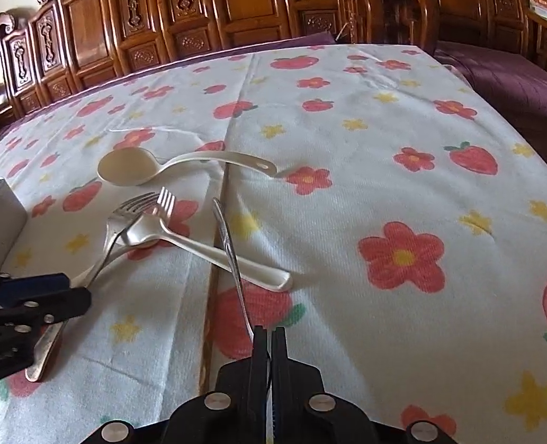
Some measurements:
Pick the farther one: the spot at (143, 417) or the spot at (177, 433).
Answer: the spot at (143, 417)
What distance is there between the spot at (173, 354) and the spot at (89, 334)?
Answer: 66 mm
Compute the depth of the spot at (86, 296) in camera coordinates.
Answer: 175 mm
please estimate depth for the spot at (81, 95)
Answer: 1111 mm
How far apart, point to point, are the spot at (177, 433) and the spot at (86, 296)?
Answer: 148 mm
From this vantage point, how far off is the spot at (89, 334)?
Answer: 175 mm
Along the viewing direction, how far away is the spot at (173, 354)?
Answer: 159 mm
